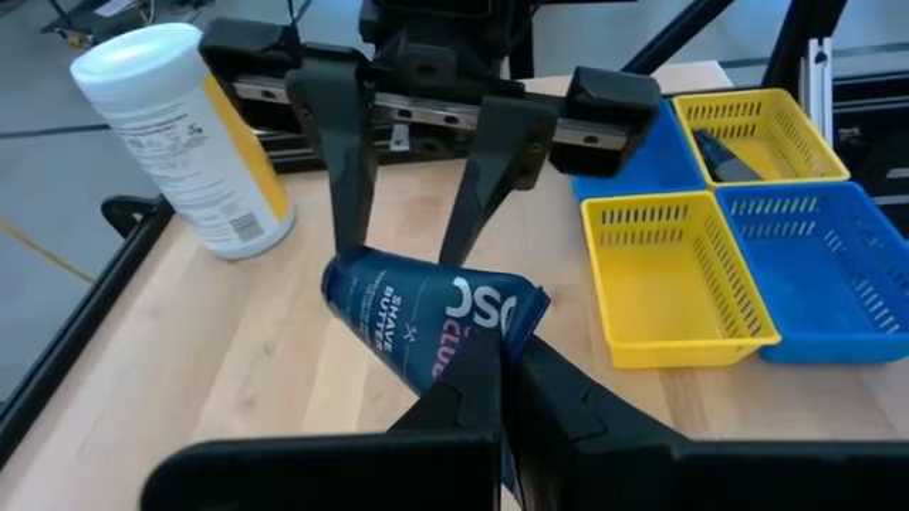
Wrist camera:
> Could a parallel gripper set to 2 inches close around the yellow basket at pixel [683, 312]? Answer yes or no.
No.
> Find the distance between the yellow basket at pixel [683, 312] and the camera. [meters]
0.381
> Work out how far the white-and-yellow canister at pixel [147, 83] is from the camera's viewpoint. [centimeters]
35.7
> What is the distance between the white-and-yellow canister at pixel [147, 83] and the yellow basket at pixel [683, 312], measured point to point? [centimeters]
46.9
